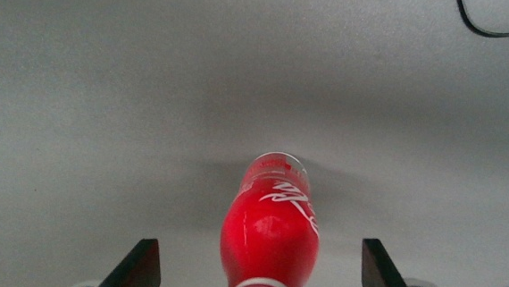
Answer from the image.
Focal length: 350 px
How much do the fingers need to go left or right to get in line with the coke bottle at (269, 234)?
right by 6 millimetres
